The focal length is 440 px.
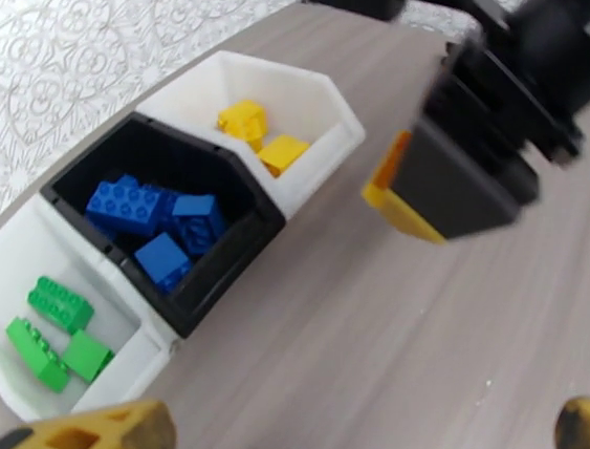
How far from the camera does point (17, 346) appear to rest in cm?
27.9

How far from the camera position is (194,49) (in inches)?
24.93

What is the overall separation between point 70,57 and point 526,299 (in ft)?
1.857

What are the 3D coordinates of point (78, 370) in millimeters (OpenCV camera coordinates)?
(-166, 107, 280)

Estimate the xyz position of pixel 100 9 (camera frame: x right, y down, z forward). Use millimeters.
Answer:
(-264, -272, 472)

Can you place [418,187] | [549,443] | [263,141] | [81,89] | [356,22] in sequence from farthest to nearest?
1. [356,22]
2. [81,89]
3. [263,141]
4. [549,443]
5. [418,187]

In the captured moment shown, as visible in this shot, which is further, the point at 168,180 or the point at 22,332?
the point at 168,180

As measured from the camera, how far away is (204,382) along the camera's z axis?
28.6 cm

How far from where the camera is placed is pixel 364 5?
0.555 ft

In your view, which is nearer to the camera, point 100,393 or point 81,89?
point 100,393

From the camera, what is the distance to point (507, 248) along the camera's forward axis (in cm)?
32.4

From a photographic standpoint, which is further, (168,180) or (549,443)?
(168,180)

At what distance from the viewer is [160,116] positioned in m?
0.368

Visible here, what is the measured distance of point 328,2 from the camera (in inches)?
6.88

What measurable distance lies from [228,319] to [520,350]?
8.29 inches

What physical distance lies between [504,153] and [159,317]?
8.83 inches

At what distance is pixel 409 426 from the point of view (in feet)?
0.810

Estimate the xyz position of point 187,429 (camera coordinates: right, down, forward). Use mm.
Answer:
(-76, 136, 263)

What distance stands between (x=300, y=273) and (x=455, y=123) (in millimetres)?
204

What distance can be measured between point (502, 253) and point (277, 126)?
0.258 meters

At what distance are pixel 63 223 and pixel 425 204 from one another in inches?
10.30

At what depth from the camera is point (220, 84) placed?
450 mm

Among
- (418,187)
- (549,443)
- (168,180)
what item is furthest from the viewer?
(168,180)
